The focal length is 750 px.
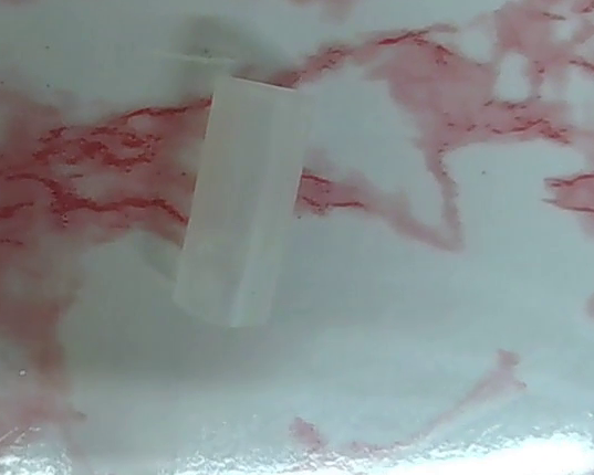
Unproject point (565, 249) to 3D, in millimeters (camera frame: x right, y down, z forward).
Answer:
(51, 3, 132)

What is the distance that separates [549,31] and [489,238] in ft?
0.123

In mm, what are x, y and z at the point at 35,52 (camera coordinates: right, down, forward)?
(-40, -29, 109)

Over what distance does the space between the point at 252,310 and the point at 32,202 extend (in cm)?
4.0

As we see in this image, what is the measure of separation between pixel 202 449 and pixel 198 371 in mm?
15

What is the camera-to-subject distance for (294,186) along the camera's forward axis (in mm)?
113

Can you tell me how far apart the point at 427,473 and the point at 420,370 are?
0.073 ft

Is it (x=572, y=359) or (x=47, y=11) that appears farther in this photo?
(x=572, y=359)

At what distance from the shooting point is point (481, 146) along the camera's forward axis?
12.5 centimetres

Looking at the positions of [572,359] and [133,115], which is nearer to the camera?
[133,115]

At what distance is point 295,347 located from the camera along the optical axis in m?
0.127

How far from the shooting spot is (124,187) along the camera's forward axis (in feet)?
0.379

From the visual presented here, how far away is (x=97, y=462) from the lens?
0.412 ft

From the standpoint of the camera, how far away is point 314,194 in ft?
0.398

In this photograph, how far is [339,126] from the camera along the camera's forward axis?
120 millimetres

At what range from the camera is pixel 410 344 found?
5.14 inches

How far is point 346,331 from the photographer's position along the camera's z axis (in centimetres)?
12.8

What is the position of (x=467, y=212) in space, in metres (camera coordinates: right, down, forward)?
(0.030, -0.004, 0.127)

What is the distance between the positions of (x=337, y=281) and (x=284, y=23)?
43 mm

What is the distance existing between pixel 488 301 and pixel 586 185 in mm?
28
